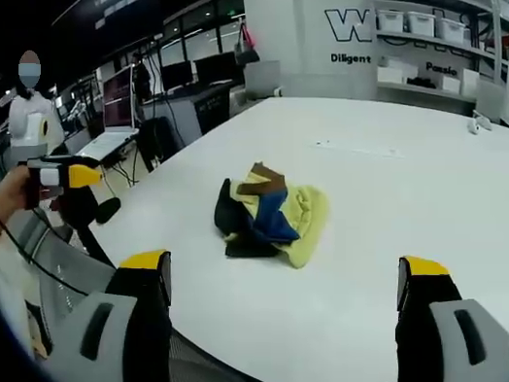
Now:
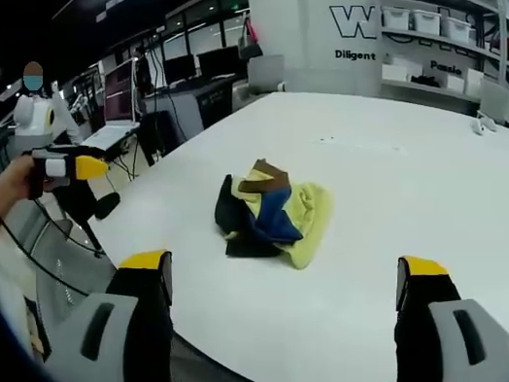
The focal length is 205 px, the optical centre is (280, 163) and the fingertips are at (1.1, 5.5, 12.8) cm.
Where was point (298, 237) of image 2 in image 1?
[295, 237]
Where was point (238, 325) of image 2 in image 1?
[238, 324]
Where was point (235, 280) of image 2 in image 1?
[235, 280]
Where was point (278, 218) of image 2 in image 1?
[275, 220]
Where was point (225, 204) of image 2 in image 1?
[224, 207]
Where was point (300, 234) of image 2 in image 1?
[297, 235]
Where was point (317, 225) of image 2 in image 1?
[314, 225]
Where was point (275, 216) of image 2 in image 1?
[272, 217]
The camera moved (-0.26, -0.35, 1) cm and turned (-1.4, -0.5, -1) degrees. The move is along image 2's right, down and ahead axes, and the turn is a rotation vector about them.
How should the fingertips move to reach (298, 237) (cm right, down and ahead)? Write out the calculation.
In image 1: (295, 237)
Lens distortion: small
Without the rotation = (295, 237) rotated by (1.4, 0.5, 1) degrees = (295, 232)
Disparity in y = 232 - 237 = -5 px, too small to triangulate
Depth ≈ 29.0 cm
Right of the camera ≈ 2.7 cm
Down from the camera ≈ 10.9 cm
Offset = (right, down, depth) - fingertips = (2.7, 10.9, 29.0) - (1.1, 5.5, 12.8) = (1.6, 5.4, 16.2) cm
If I closed now, would that point be between the fingertips? no
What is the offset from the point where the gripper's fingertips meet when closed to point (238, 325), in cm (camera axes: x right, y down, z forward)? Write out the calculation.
In image 1: (238, 324)
Lens distortion: too large to triangulate
Depth ≈ 20.3 cm
Right of the camera ≈ -5.5 cm
Down from the camera ≈ 21.1 cm
Offset = (right, down, depth) - fingertips = (-5.5, 21.1, 20.3) - (1.1, 5.5, 12.8) = (-6.6, 15.6, 7.5) cm
If I closed now, would that point be between the fingertips? no
